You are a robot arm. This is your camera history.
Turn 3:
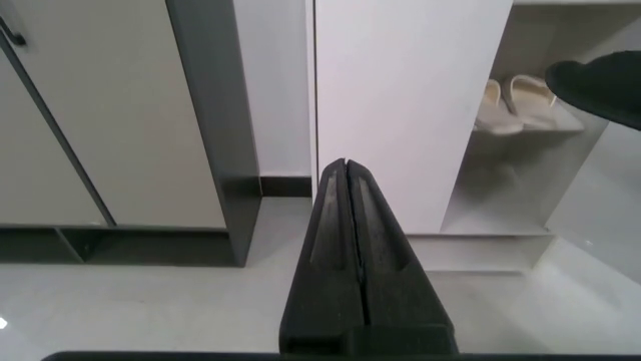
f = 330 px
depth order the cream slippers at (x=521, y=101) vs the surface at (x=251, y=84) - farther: The surface at (x=251, y=84)
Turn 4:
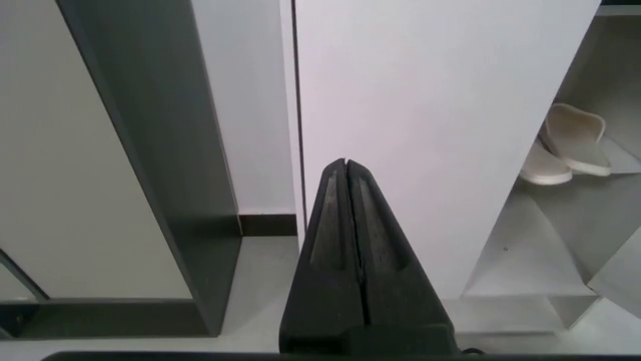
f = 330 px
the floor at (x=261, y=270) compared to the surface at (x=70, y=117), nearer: The surface at (x=70, y=117)
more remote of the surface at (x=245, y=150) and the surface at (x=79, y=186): The surface at (x=245, y=150)
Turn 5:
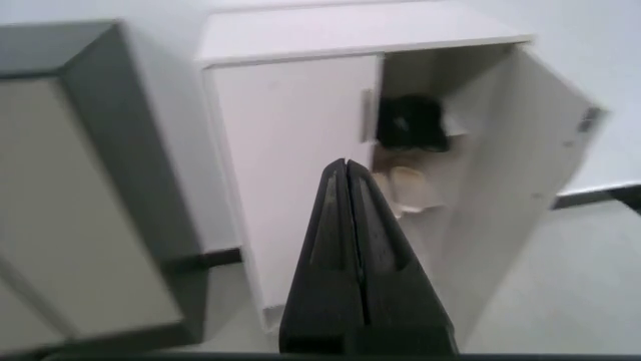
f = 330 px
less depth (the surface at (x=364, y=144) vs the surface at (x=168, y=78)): The surface at (x=364, y=144)
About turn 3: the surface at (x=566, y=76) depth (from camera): 30 centimetres
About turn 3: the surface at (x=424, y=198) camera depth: 57 centimetres
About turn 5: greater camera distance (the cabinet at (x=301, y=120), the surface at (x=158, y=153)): The surface at (x=158, y=153)
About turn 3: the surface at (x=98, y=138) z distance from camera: 52 centimetres
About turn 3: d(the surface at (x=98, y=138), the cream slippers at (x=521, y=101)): 72 centimetres
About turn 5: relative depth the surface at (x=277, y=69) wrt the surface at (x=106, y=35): -10 centimetres
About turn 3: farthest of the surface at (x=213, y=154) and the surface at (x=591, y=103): The surface at (x=213, y=154)
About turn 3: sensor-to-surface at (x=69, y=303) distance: 69 centimetres
